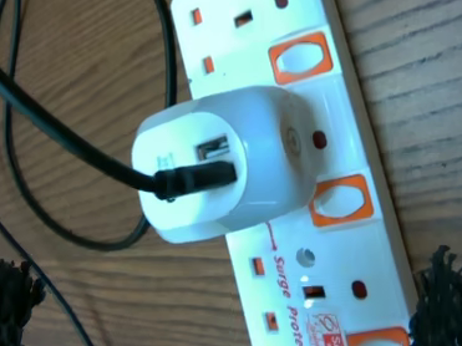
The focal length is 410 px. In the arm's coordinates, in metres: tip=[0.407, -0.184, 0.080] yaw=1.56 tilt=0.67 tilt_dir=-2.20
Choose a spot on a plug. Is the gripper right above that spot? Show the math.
Plug: pixel (240, 127)
Going straight down, the gripper lands at: (323, 224)
Offset right in the picture ≈ -0.015 m
Offset up in the picture ≈ 0.036 m
Picture right, in the arm's axes = (cos(yaw), sin(yaw)) = (cos(1.56), sin(1.56)) = (0.011, 1.000)
Picture up, in the arm's axes = (-sin(yaw), cos(yaw)) = (-1.000, 0.011)
Move = offset right * picture right + offset up * picture up = -0.015 * (0.011, 1.000) + 0.036 * (-1.000, 0.011) = (-0.036, -0.015) m
Goal = tip + move = (0.407, -0.184) + (-0.036, -0.015) = (0.371, -0.199) m
Length of the move = sqrt((-0.036)^2 + (-0.015)^2) = 0.039 m
Lined up (within 0.02 m)? 0.039 >= 0.02, so no
